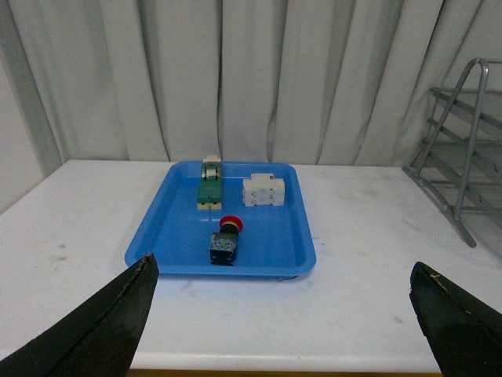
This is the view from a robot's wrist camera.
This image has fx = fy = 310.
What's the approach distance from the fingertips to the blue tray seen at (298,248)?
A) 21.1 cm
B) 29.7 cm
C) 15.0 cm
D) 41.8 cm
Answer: B)
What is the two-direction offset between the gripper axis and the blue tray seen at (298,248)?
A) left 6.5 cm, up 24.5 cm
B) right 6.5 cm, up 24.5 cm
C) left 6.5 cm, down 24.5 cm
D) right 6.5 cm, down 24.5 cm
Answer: D)
